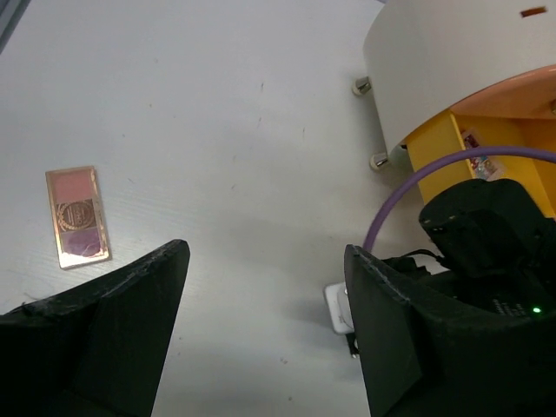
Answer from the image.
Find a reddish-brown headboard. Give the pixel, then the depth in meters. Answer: I don't see the reddish-brown headboard anywhere in the frame.
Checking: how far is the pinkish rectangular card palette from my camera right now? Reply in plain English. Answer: Along the camera's viewing axis, the pinkish rectangular card palette is 0.354 meters out.
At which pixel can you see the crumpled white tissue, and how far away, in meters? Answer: I can't tell, because I don't see any crumpled white tissue.
